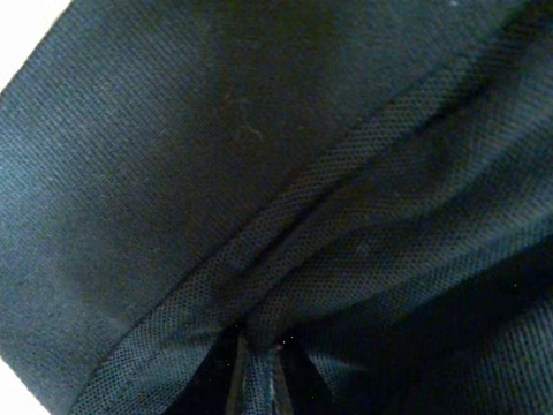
- distance from camera to the point at (83, 176): 0.082 m
- d(the point at (82, 286), the point at (83, 176)): 0.027 m
- depth reading for the point at (410, 95): 0.075 m
- sensor-to-point at (392, 61) distance: 0.074 m
- the point at (28, 296) distance to camera: 0.090 m
- estimated depth of the point at (82, 286): 0.089 m
